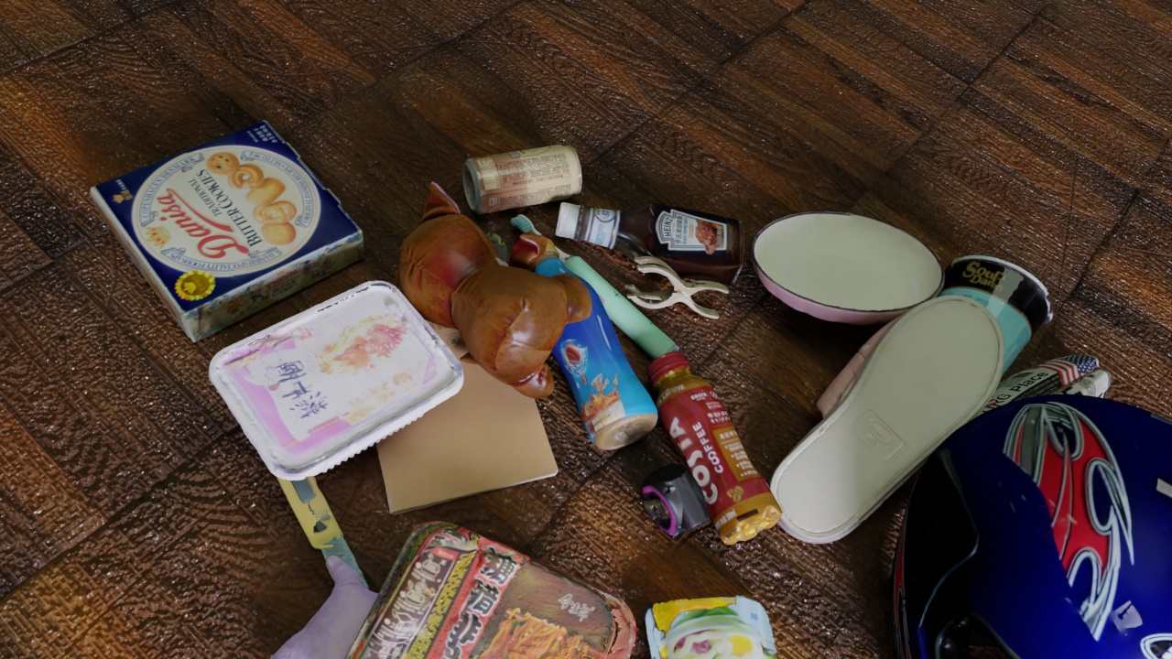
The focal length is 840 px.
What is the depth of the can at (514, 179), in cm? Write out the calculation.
Endpoints: (463, 188), (581, 169)
True size ≈ 12.6 cm
Apparent size = √((581 − 463)² + (188 − 169)²) = 120 px
Depth = focal length × true size / apparent size = 840 × 12.6 / 120 = 88.2 cm
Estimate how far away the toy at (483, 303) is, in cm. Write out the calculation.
Endpoints: (431, 182), (548, 395)
True size ≈ 21.7 cm
Apparent size = √((548 − 431)² + (395 − 182)²) = 243 px
Depth = focal length × true size / apparent size = 840 × 21.7 / 243 = 75.0 cm
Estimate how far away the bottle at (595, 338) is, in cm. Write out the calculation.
Endpoints: (544, 248), (639, 438)
True size ≈ 19.9 cm
Apparent size = √((639 − 544)² + (438 − 248)²) = 212 px
Depth = focal length × true size / apparent size = 840 × 19.9 / 212 = 78.8 cm
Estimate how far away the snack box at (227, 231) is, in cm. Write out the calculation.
Endpoints: (137, 268), (317, 178)
True size ≈ 19.3 cm
Apparent size = √((317 − 137)² + (268 − 178)²) = 201 px
Depth = focal length × true size / apparent size = 840 × 19.3 / 201 = 80.7 cm
